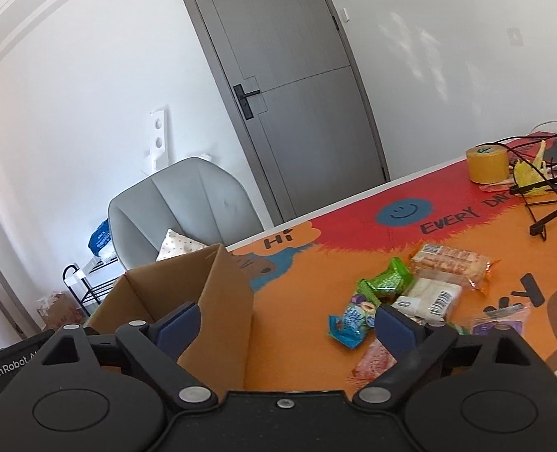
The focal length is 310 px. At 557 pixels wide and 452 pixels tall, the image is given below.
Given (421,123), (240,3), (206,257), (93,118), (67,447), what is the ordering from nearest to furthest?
(67,447) < (206,257) < (421,123) < (240,3) < (93,118)

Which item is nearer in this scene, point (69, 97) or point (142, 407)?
point (142, 407)

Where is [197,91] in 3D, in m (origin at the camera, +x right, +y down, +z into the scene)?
(-0.489, -0.813, 1.686)

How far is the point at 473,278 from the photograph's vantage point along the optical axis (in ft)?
0.810

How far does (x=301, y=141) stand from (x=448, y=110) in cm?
100.4

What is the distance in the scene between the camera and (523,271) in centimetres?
24.2

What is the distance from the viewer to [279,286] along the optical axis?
0.399m

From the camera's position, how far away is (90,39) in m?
1.450

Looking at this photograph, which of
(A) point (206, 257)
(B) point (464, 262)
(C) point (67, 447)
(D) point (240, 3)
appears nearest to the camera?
(C) point (67, 447)

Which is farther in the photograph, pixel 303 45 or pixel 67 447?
pixel 303 45

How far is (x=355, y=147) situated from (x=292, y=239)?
5.144ft

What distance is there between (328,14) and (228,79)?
2.487 feet

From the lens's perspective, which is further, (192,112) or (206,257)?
(192,112)

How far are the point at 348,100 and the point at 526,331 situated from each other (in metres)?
1.844

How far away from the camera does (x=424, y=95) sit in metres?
1.130

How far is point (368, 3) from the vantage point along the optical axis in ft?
3.775

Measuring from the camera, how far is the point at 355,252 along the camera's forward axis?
0.403 meters

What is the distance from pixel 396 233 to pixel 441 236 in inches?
2.69

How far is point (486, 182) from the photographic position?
0.416 meters

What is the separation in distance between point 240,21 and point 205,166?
3.901 ft

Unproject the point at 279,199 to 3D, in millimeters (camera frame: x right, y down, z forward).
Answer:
(4, -173, 1986)

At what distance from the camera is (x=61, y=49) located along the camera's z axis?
142.9 centimetres

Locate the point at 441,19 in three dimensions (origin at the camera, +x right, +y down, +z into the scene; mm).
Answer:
(550, -714, 757)
